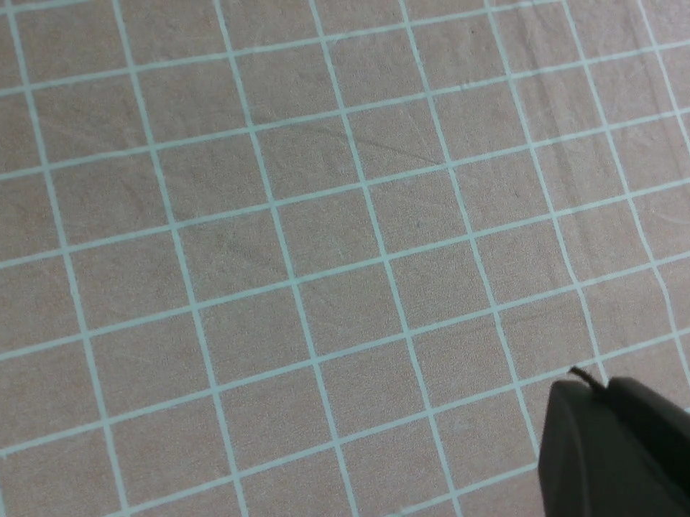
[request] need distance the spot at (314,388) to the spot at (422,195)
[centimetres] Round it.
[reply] 12
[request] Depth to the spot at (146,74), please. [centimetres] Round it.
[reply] 33
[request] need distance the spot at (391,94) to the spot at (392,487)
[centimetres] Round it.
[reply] 21
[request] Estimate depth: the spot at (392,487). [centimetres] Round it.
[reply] 31
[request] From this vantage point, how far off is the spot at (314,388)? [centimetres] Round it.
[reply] 32
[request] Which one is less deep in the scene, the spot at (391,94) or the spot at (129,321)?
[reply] spot at (129,321)
